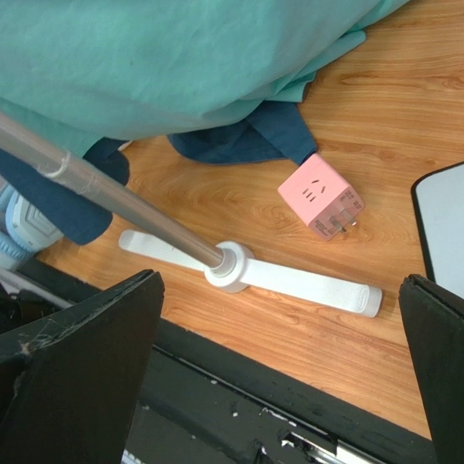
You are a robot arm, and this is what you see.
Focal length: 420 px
Which lateral side of the fingertips, as seen in the photo, is the pink plug cube at (x=317, y=192) on?
Answer:
Right
i'm wondering: would 43 centimeters forward leave the fingertips short of the pink plug cube at (x=317, y=192)? Answer yes or no.
Answer:
No
